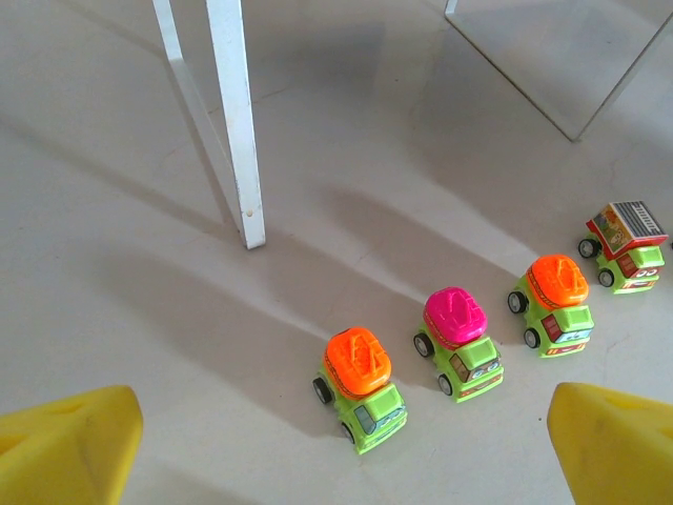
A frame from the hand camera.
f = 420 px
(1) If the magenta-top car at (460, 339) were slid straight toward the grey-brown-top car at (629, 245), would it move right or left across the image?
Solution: right
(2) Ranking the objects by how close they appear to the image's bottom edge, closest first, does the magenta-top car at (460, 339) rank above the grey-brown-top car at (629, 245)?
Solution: yes
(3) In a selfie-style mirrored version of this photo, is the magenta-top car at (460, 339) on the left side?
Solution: yes
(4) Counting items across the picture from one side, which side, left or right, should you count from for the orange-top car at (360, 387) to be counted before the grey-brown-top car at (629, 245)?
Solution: left
